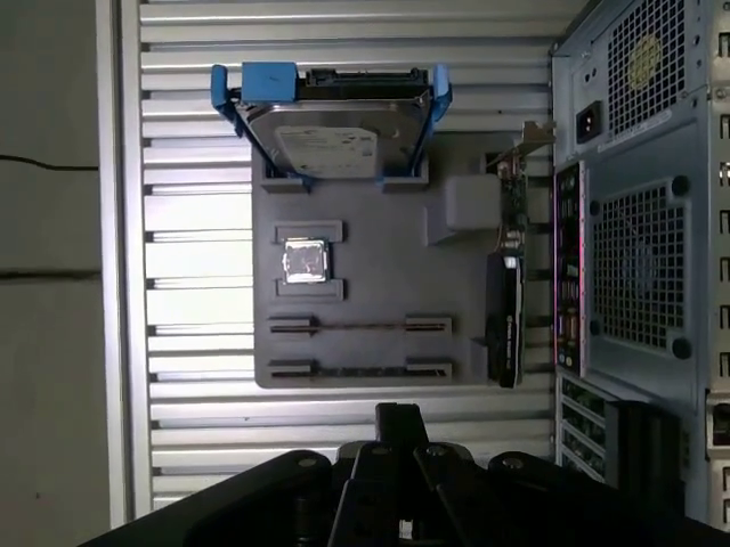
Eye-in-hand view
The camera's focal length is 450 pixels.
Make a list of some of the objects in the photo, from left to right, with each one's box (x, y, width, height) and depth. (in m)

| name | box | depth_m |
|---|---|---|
| hard drive | [211, 63, 241, 117] | 0.246 |
| gray plastic tray | [252, 133, 259, 254] | 0.369 |
| silver cpu chip | [283, 239, 47, 45] | 0.357 |

